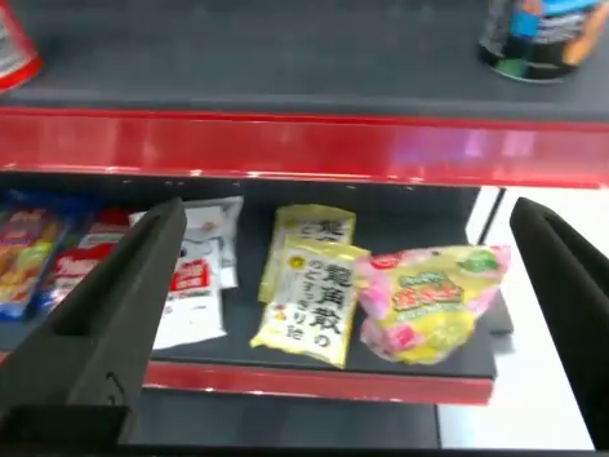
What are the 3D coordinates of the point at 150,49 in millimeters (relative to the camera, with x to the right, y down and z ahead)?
(-110, -128, 306)

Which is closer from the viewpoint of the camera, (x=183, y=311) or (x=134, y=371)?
(x=134, y=371)

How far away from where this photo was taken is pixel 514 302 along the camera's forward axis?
1.253 metres

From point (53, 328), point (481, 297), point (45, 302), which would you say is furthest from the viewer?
point (45, 302)

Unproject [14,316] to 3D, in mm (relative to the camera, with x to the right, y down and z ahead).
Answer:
(-422, 129, 629)

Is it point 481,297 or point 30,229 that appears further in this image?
point 30,229

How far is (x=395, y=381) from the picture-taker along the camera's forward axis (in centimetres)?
58.1

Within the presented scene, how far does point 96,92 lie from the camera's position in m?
0.267

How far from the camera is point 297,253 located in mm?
661

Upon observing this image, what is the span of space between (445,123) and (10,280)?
2.251ft

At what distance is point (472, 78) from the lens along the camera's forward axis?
0.262 m

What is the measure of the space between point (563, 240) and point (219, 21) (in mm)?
316

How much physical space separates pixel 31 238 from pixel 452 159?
2.292 feet

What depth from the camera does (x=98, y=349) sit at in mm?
75

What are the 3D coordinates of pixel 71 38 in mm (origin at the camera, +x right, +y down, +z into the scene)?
(-177, -146, 327)

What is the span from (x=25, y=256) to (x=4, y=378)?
72.9 centimetres

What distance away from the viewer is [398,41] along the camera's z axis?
0.299 m

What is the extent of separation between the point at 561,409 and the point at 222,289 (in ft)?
3.231

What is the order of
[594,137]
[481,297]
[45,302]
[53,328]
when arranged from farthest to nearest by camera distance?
[45,302] → [481,297] → [594,137] → [53,328]

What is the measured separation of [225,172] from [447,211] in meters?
0.561

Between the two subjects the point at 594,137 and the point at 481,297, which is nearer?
the point at 594,137

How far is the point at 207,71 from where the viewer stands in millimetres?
280

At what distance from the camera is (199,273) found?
0.632 meters
